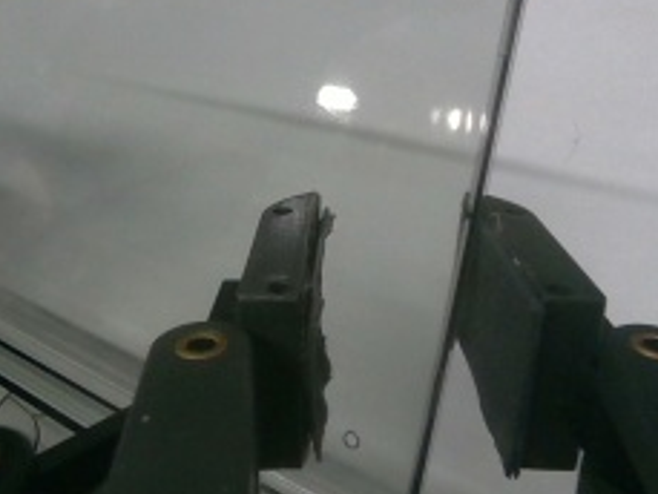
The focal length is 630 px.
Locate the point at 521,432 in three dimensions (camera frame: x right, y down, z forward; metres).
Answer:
(0.023, 0.022, 0.076)

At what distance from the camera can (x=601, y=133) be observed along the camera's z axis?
219mm

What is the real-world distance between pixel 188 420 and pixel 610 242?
166mm

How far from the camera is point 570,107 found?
23.1 centimetres

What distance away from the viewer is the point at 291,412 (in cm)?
7.9

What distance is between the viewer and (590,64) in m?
0.242

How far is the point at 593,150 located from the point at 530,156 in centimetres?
2.1

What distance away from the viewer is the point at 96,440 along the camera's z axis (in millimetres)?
66

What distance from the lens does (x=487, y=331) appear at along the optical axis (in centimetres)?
8.8

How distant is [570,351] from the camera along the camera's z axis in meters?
0.072

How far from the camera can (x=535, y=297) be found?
7.3 cm

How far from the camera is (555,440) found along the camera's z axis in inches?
2.99

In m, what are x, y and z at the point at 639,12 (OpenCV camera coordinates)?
(0.130, -0.098, 0.255)

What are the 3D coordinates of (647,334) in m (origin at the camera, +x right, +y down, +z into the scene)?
(0.037, 0.010, 0.073)

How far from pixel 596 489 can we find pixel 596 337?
0.054ft

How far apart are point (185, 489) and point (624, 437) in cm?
4.1
